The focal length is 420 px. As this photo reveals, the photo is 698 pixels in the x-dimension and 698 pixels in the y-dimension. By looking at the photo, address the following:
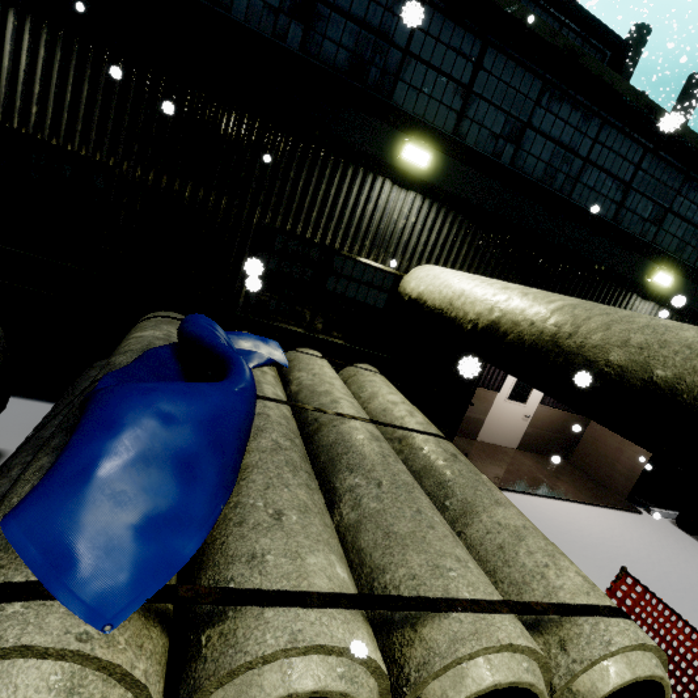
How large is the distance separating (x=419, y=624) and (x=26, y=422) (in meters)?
5.84

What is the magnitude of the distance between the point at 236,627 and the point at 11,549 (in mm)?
1028

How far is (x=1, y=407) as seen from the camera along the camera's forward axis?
4.63 meters

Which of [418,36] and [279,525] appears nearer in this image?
[279,525]

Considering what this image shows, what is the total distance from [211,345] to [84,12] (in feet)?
15.8

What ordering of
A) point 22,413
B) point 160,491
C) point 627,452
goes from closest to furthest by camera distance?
point 160,491, point 22,413, point 627,452

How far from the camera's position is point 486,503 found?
3765 mm

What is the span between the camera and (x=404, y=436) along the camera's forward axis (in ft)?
16.6

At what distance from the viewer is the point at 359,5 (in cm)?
627

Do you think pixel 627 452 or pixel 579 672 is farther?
pixel 627 452

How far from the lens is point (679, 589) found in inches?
290

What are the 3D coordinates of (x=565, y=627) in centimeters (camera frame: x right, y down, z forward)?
(141, 183, 262)

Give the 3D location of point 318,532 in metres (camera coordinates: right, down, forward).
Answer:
(-0.19, 1.14, 2.53)

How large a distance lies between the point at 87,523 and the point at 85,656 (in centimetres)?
52

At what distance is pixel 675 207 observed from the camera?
8852 millimetres

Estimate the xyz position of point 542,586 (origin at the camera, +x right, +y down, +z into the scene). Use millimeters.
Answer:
(1391, 1709, 2907)

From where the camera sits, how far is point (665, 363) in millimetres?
3059

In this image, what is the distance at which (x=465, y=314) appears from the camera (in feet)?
17.9

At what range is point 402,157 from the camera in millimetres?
6770

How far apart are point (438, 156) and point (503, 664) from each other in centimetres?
689

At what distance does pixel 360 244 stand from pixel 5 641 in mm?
6479

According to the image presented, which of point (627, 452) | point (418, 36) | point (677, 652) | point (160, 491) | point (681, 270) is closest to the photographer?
point (160, 491)
